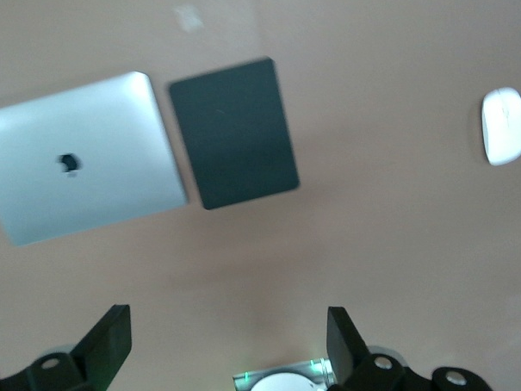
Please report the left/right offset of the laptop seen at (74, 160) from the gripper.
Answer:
26.0 centimetres to the left
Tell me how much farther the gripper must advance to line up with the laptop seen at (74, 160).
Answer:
35.1 centimetres
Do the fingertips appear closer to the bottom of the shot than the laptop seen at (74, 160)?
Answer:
yes
